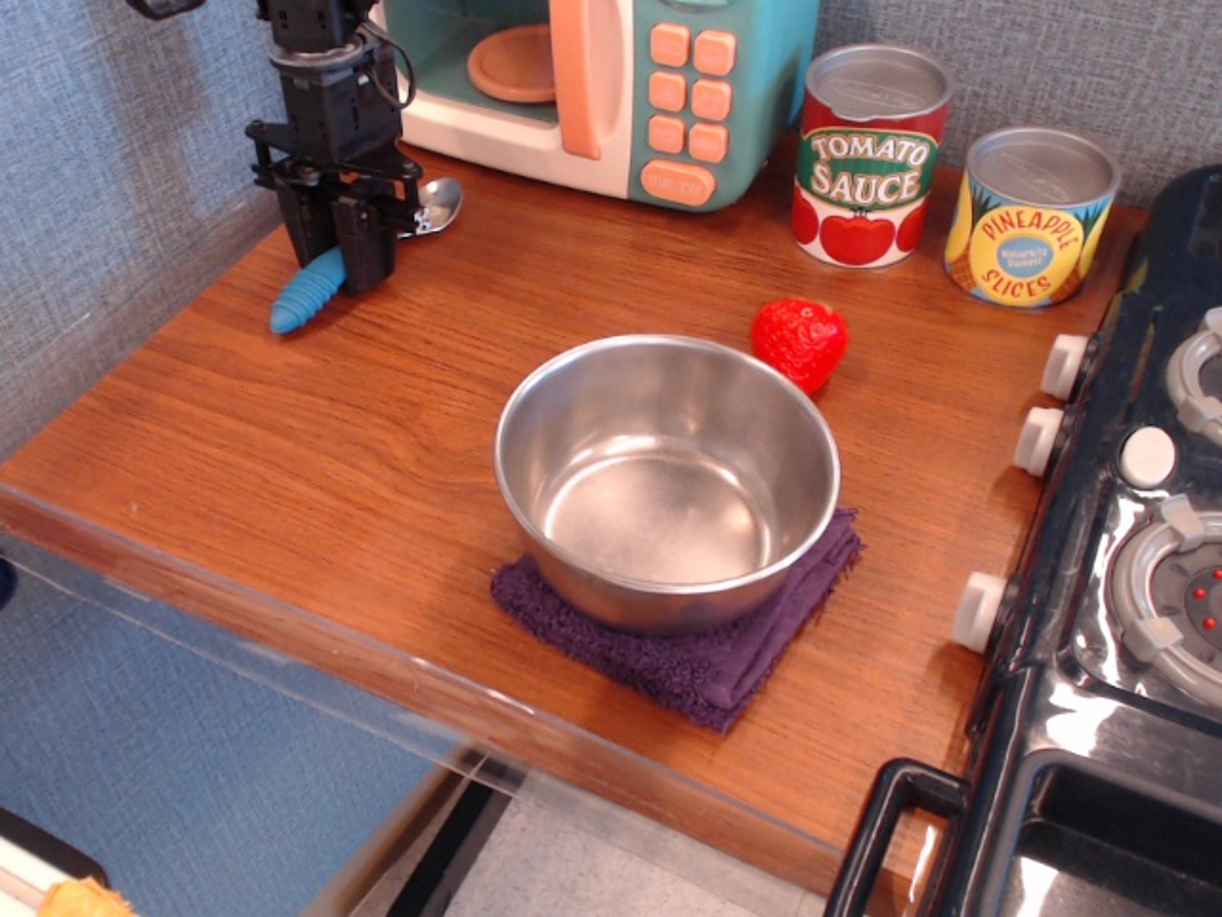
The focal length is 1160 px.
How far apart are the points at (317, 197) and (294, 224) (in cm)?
1.7
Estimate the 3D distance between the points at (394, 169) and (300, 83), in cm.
5.3
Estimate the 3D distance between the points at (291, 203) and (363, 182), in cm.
4.1
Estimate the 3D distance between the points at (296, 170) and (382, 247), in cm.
5.1
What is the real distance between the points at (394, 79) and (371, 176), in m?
0.045
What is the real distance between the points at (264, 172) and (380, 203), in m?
0.072
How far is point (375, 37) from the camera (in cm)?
51.5
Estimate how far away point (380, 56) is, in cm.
51.4
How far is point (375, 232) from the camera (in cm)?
52.8
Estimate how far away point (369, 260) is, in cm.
53.4
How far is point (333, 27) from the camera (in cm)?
48.2
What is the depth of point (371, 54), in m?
0.509
